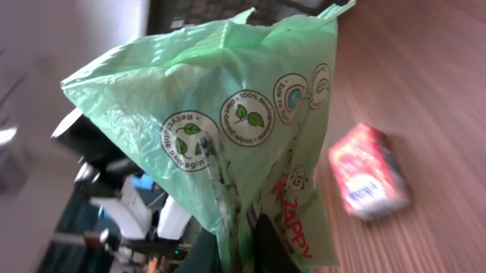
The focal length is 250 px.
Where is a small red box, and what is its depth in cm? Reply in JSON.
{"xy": [363, 163], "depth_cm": 22.2}
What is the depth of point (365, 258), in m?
0.228
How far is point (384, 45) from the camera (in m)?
0.277
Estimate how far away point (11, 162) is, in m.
2.756
